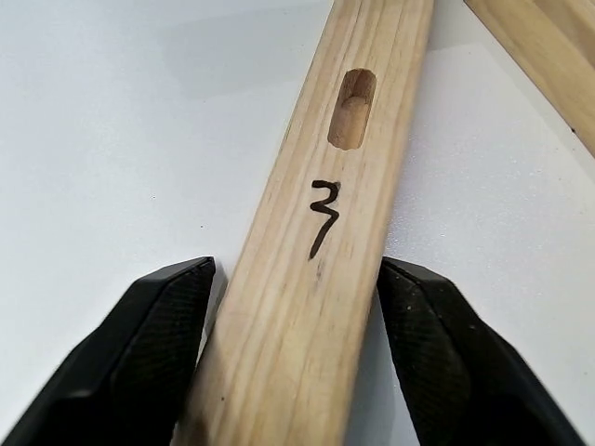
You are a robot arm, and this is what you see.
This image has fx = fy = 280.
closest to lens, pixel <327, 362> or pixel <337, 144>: pixel <327, 362>
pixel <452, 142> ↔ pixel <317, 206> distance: 7.2 centimetres
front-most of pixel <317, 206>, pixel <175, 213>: pixel <317, 206>
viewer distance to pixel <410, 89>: 10.4 centimetres
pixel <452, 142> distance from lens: 11.8 centimetres
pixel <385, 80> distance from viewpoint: 10.4 centimetres
